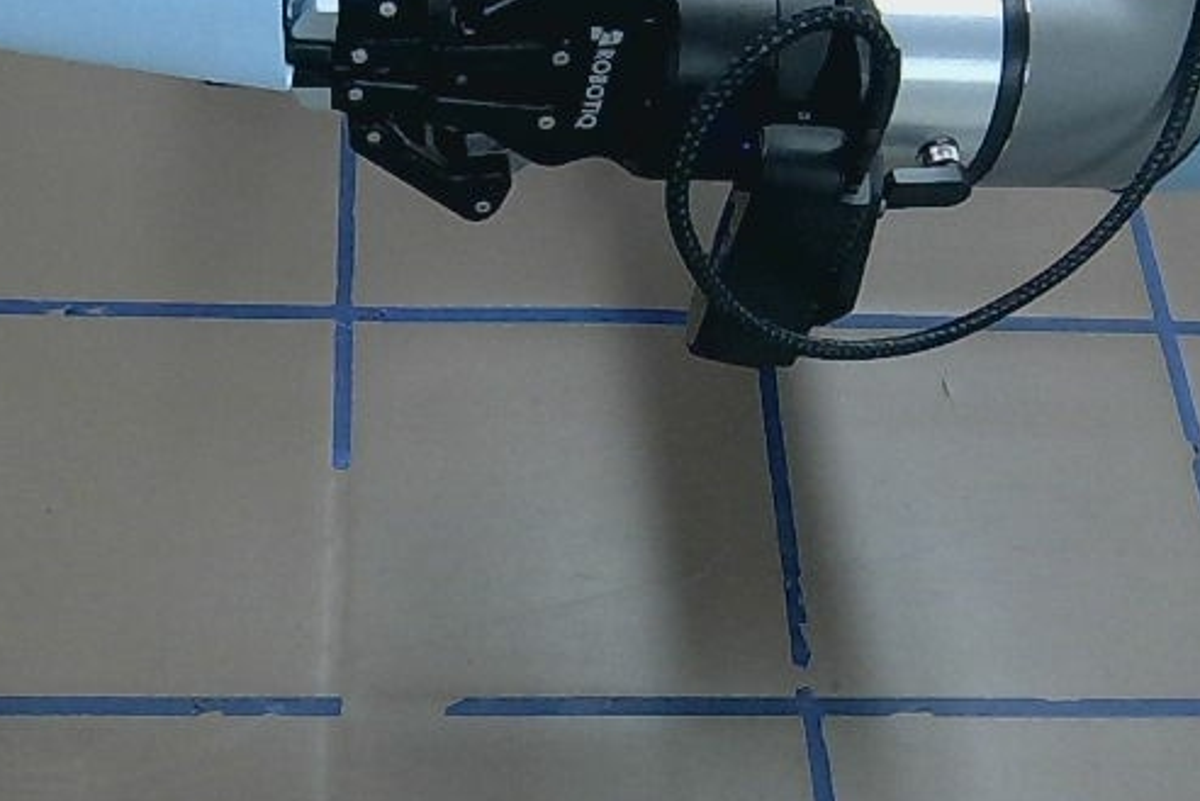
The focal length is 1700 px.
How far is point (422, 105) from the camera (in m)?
0.502
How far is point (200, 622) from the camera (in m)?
0.872
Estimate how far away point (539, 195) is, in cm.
102.7
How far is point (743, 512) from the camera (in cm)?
92.0
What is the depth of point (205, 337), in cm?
95.8
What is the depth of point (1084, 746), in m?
0.864
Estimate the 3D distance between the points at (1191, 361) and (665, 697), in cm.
38.4
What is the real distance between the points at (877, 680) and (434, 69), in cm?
49.5
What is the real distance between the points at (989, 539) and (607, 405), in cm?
22.0
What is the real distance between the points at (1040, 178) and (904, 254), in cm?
49.3
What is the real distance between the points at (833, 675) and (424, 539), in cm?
22.4
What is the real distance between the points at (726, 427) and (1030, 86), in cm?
46.4
